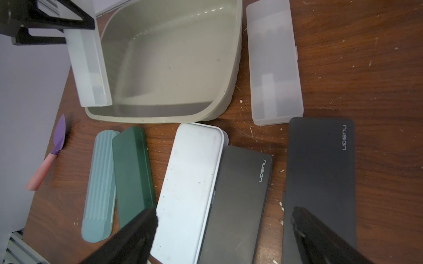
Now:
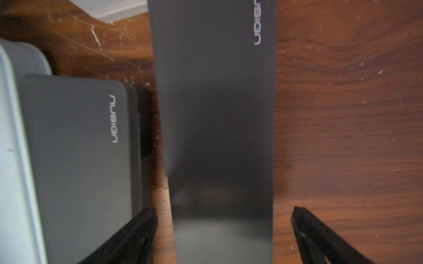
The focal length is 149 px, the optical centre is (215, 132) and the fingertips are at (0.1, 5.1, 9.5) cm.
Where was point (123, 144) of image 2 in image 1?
[264, 183]
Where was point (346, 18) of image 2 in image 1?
[404, 139]
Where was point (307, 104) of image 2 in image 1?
[379, 185]
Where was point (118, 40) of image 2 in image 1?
[261, 133]
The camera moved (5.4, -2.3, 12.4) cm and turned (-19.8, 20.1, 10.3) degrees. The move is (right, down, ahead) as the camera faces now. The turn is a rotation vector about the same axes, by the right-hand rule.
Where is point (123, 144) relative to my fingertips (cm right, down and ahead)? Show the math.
In image 1: (264, 183)
Lens distortion: small
Corrected for the turn = (264, 183) rotated by (19.8, -20.1, -10.3) degrees = (212, 124)
Parallax in x = 212 - 123 = 89 px
Pixels from centre = 212 - 215 = -3 px
Depth = (focal length * move right - pixels from centre * move ahead) / parallax = (149 * 5.4 - (-3) * 12.4) / 89 = (804.6 - (-37.2)) / 89 = 841.8 / 89 = 9.5 cm
Right of the camera = (x - centre x) * depth / focal length = (123 - 215) * 9.5 / 149 = -5.9 cm
Down from the camera = (y - centre y) * depth / focal length = (144 - 132) * 9.5 / 149 = 0.8 cm
Offset = (right, down, depth) - fingertips = (-5.9, 0.8, 9.5) - (0.1, 5.1, 9.5) = (-6.0, -4.3, 0.0) cm
Would the fingertips close on that exact spot? no
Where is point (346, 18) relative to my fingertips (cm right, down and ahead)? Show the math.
In image 1: (404, 139)
Lens distortion: small, but non-square pixels can throw off triangulation
Depth by eye: about 10.1 cm
Right of the camera: about 8.9 cm
Down from the camera: about -7.3 cm
Offset = (right, down, depth) - fingertips = (8.9, -7.3, 10.1) - (0.1, 5.1, 9.5) = (8.8, -12.4, 0.6) cm
Would the fingertips close on that exact spot? no
